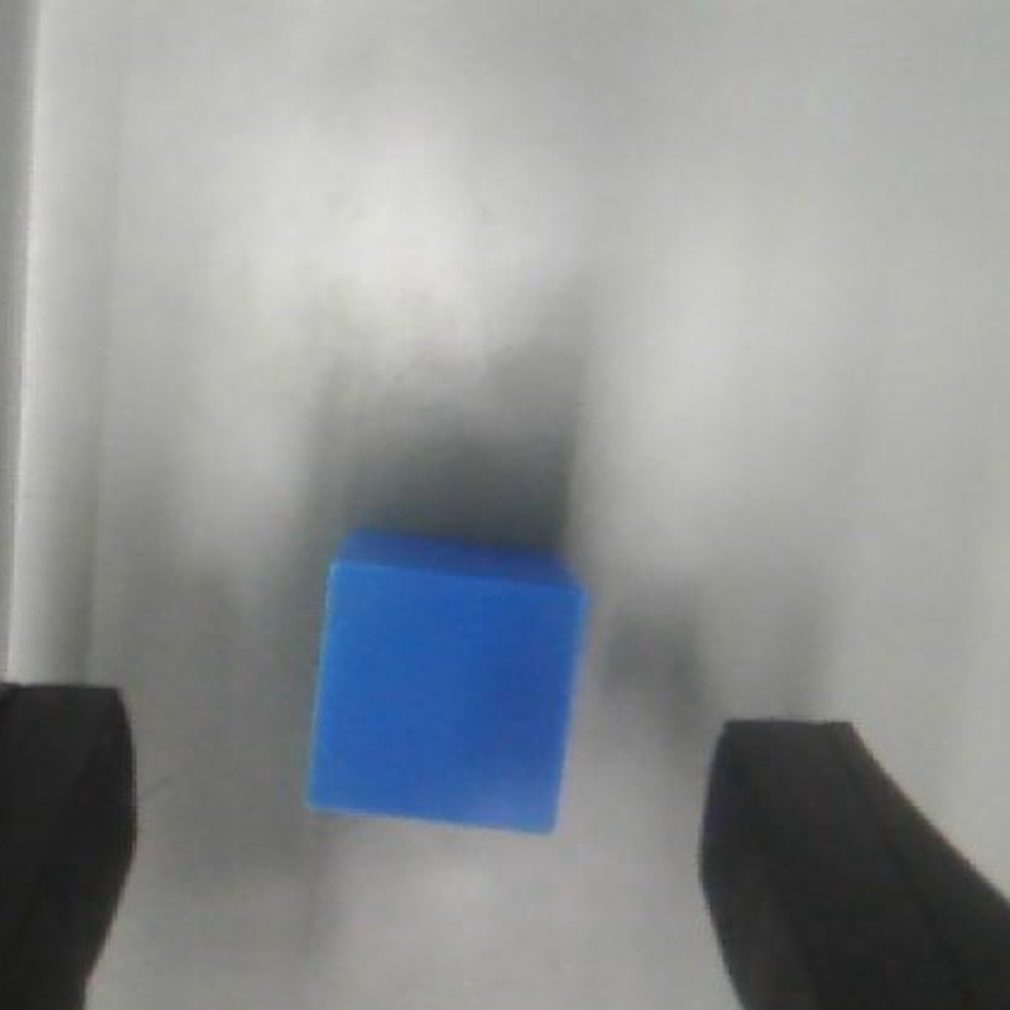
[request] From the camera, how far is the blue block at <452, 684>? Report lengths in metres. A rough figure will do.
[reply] 0.17
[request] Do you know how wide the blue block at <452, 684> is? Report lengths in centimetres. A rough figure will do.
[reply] 4
